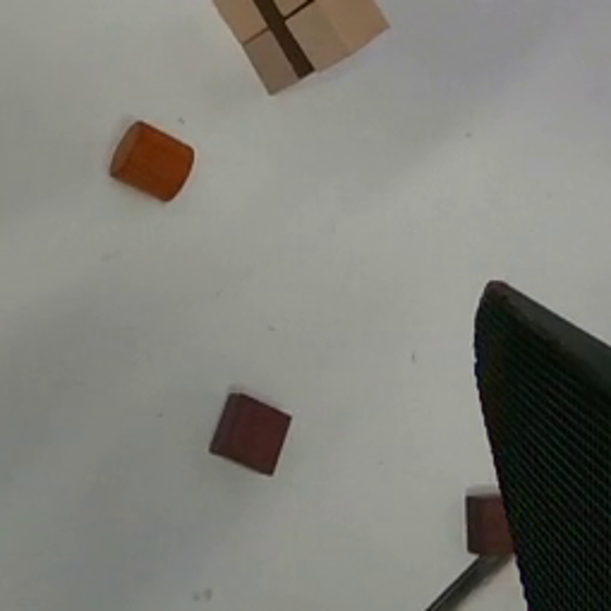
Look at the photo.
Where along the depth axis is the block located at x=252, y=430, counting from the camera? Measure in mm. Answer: 444
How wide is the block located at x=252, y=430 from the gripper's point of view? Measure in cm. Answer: 3.2
